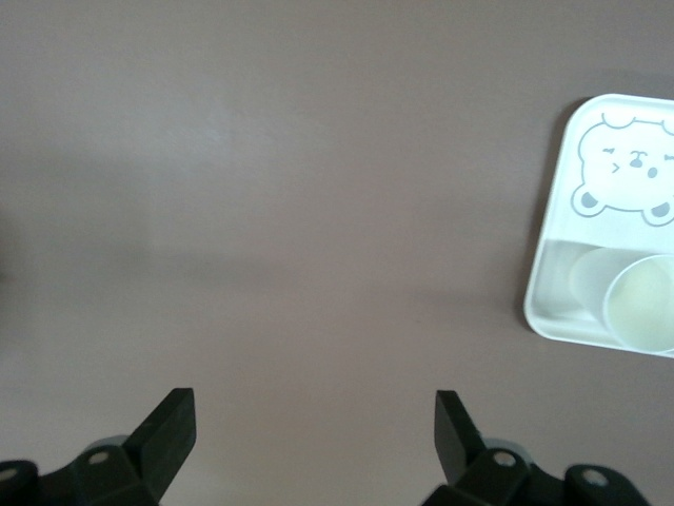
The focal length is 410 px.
How far is the point at [351, 486] from where the picture was taken in m? Answer in a sentence.
Answer:
The camera sees the point at [351, 486] at a depth of 0.452 metres.
The point at [516, 487] and the point at [202, 373]: which is further from the camera? Answer in a sentence.
Answer:
Of the point at [516, 487] and the point at [202, 373], the camera is farther from the point at [202, 373].
How far is the point at [351, 486] located from the point at [413, 234] in m? Answer in a sentence.
Answer:
The straight-line distance between the point at [351, 486] and the point at [413, 234] is 0.289 metres.
